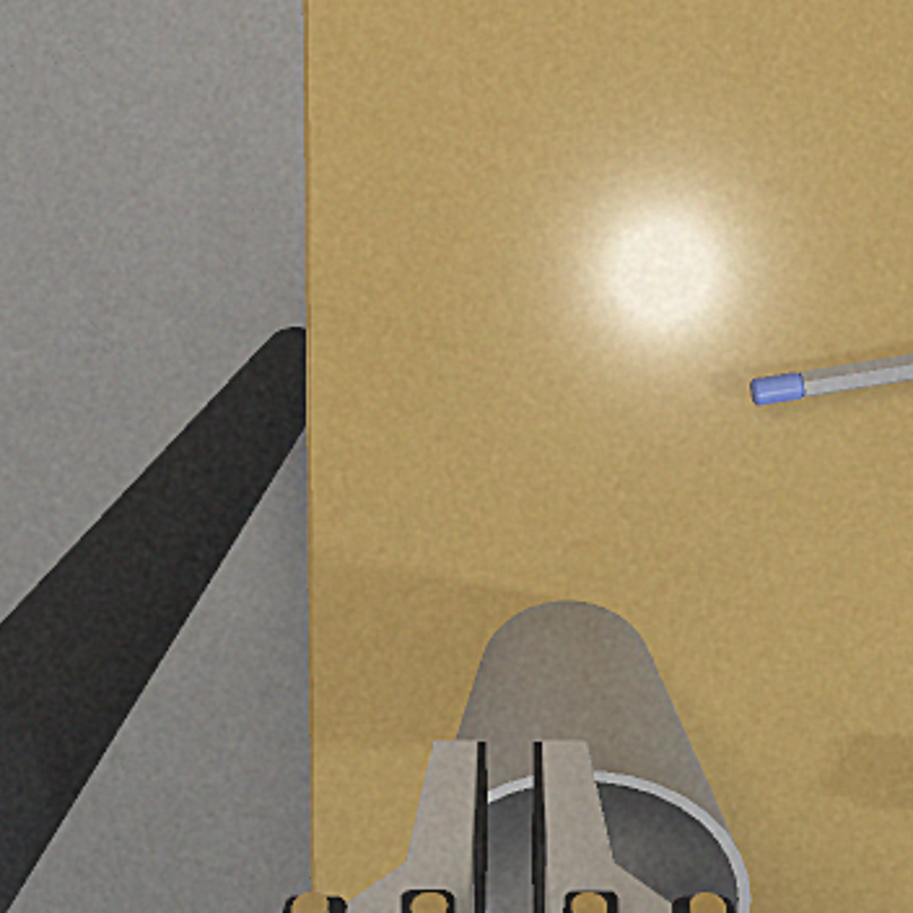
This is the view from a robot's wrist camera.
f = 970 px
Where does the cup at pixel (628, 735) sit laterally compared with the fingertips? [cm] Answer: 3.0 cm right
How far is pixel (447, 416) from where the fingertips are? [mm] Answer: 159 mm
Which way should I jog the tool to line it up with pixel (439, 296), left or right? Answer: left
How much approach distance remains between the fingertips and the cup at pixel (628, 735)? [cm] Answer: 7.5 cm
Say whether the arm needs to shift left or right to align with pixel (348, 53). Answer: left
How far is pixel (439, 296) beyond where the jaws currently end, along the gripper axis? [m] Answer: 0.158 m
